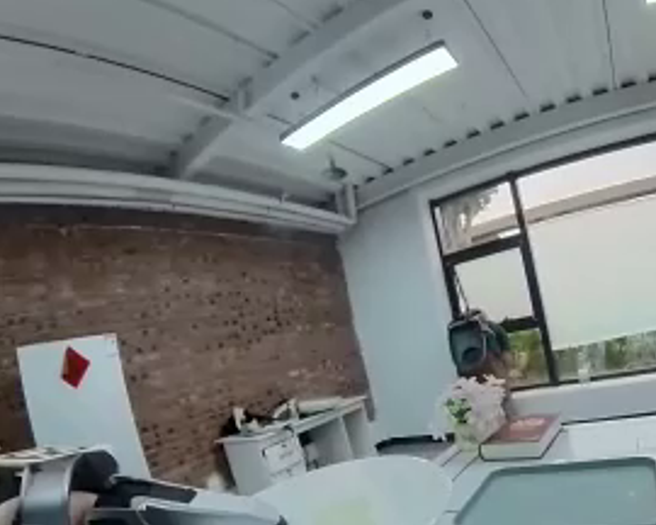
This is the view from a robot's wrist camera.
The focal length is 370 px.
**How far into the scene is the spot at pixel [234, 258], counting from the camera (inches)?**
142.2 in

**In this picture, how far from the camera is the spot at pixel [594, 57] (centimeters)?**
218.7 cm

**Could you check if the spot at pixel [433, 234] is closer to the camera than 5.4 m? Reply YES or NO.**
YES

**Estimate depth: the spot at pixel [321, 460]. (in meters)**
3.167 m

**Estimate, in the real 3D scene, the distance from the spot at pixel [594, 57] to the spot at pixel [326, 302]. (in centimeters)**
339.8 cm

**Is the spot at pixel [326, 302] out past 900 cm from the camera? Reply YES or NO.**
NO

